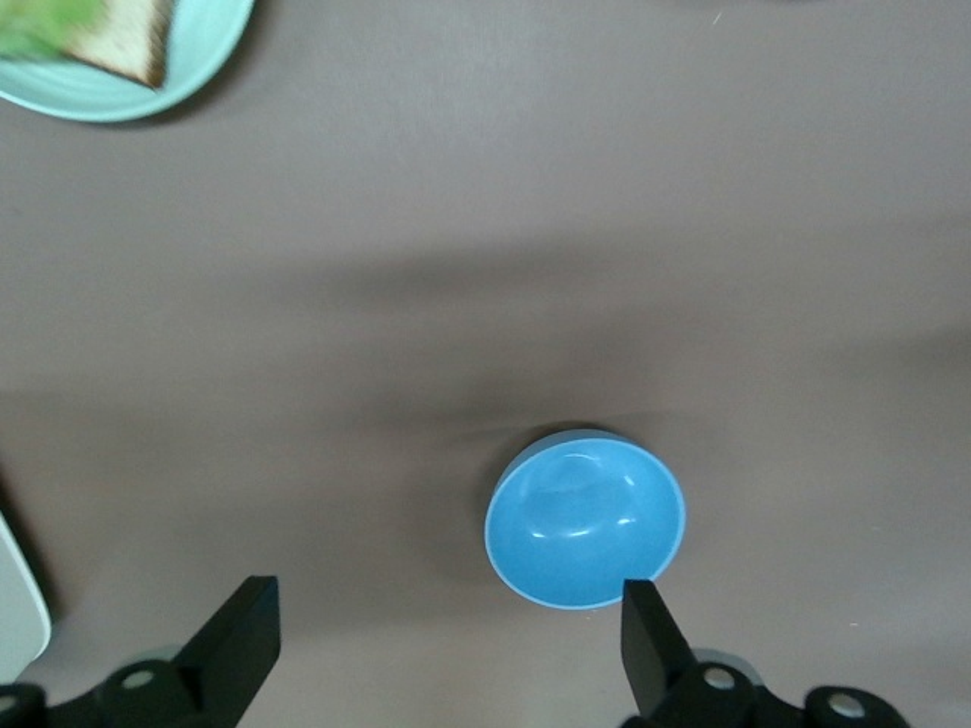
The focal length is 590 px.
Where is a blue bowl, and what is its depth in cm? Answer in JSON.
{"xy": [584, 516], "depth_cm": 43.4}
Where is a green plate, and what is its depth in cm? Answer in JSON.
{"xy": [65, 90], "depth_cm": 31.6}
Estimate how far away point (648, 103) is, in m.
0.350
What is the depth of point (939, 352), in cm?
41.7
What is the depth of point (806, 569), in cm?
47.7
